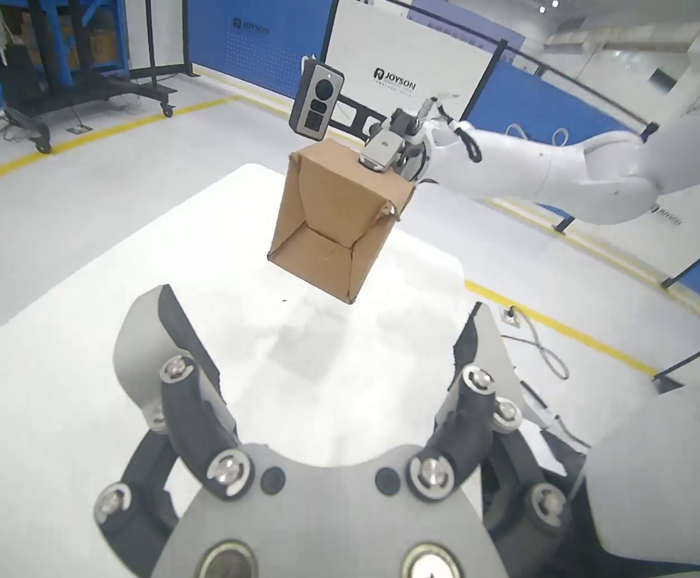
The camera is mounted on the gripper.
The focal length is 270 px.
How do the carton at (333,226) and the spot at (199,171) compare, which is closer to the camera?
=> The carton at (333,226).
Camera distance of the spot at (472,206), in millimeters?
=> About 2653 millimeters.
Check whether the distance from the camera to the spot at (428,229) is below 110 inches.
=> Yes.
